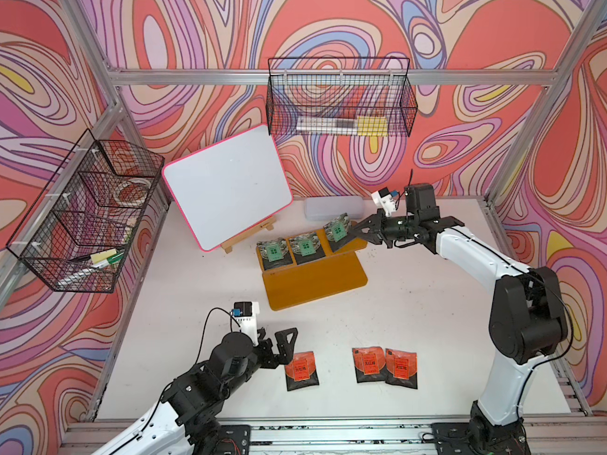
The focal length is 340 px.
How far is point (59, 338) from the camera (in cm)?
75.8
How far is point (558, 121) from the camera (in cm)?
94.6
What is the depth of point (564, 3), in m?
0.797
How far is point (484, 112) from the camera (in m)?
1.018
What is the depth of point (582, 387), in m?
0.861
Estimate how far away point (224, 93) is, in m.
0.963
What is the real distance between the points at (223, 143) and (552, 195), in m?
0.922
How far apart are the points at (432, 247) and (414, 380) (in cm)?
35.7
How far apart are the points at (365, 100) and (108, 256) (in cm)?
77.2
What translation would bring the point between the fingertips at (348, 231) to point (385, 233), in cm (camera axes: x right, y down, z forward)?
8.0, 0.3, -7.0
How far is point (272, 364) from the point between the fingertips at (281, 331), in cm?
10.9
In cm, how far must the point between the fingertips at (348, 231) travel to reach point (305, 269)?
14.8
